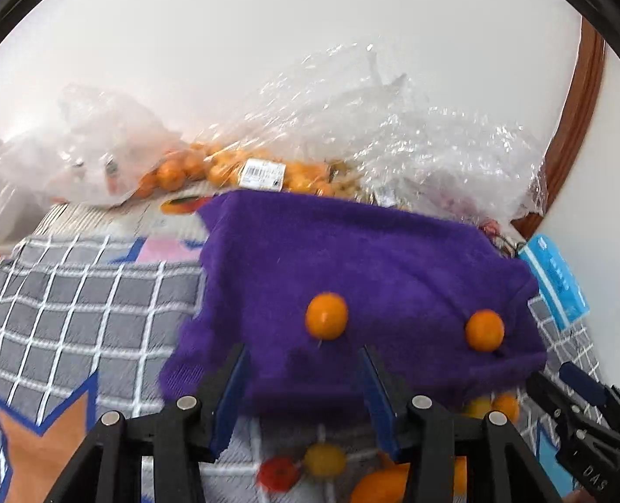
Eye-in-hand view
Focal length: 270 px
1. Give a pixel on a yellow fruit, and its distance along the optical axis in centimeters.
(x=324, y=459), 11.9 cm
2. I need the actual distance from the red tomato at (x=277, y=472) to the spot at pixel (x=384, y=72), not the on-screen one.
47.8 cm.
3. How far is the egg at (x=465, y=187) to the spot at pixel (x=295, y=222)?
No egg in this image.
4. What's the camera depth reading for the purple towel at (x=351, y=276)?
25.2 cm.
